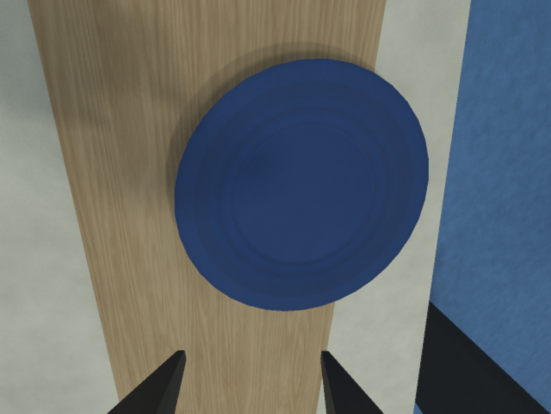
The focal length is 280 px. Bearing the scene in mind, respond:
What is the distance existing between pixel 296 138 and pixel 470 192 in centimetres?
158.9

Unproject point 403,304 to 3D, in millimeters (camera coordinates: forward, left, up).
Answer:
(348, -162, -123)

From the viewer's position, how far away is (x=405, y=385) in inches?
16.40

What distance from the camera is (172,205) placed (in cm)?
23.4

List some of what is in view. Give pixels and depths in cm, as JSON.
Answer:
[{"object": "plate", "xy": [301, 185], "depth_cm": 24.9}]

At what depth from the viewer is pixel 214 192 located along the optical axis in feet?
0.745

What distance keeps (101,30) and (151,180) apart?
104mm

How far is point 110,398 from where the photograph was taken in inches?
11.74

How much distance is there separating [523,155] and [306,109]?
1773 millimetres

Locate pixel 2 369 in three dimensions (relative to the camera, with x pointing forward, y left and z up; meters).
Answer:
(0.257, 0.255, -0.151)

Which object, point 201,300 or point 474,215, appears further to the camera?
point 474,215

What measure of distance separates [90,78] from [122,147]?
0.159 ft

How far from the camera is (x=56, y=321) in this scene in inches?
9.87

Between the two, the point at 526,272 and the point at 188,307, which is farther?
the point at 526,272

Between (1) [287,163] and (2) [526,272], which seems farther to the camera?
(2) [526,272]

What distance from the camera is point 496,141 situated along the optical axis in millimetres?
1367

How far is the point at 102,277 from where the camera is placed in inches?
9.60

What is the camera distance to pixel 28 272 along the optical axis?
0.229 metres
